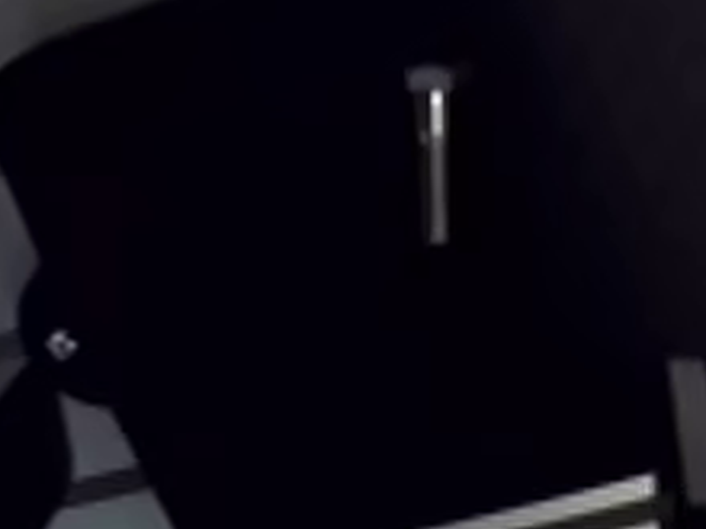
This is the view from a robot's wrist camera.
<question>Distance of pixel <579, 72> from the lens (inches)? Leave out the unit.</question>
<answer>11.0</answer>
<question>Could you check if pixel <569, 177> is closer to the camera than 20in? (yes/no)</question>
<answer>yes</answer>
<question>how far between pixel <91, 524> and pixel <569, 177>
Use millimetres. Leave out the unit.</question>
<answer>179</answer>
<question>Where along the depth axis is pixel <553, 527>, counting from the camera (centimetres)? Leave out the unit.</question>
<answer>34.1</answer>
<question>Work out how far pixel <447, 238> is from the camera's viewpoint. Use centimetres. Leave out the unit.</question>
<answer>30.0</answer>
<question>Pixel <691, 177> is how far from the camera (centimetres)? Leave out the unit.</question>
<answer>28.6</answer>
